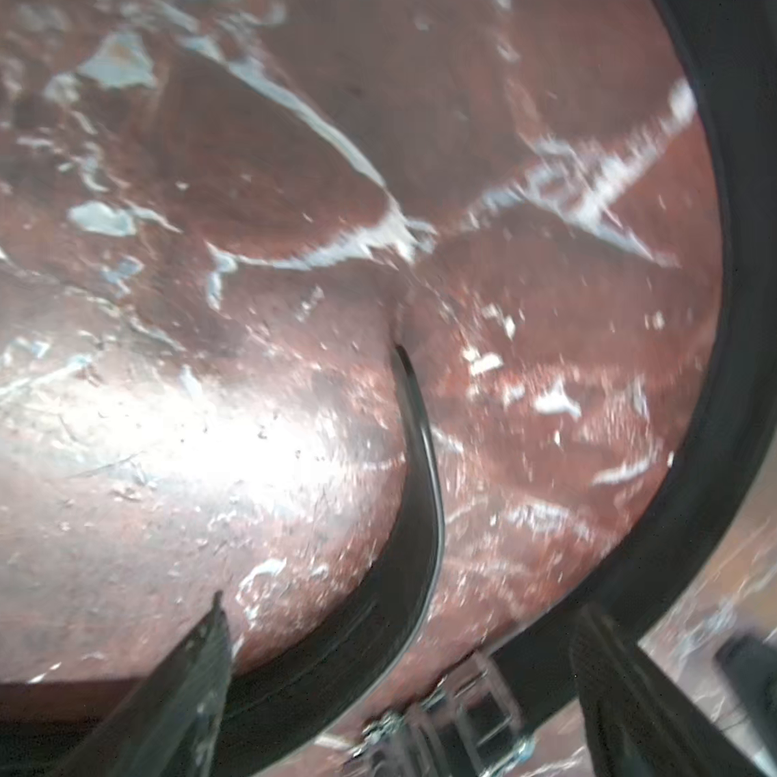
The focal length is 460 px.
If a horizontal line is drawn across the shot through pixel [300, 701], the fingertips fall above it.
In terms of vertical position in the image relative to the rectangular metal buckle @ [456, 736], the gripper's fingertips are further up.
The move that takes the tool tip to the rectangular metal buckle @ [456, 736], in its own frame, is 2 centimeters to the right, 15 centimeters down and 5 centimeters forward.
